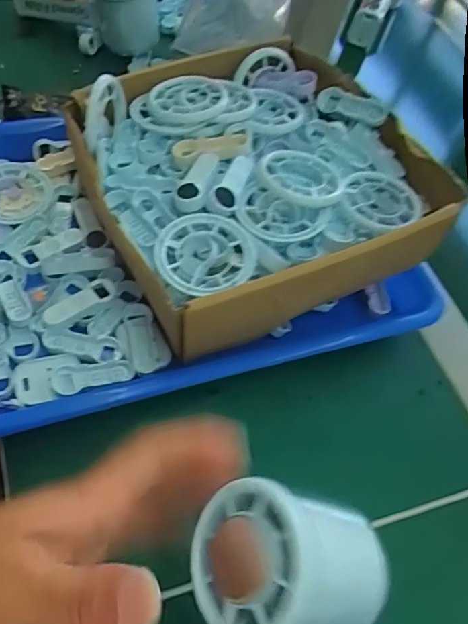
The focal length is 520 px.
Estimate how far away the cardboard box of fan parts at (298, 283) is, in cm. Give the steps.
Edges: (159, 323), (463, 184)
True size ≈ 23.2 cm
Size in the image = √((463 - 159)² + (323 - 184)²) = 334 px
Distance from the camera = focal length · true size / size in the image = 520 · 23.2 / 334 = 36.1 cm
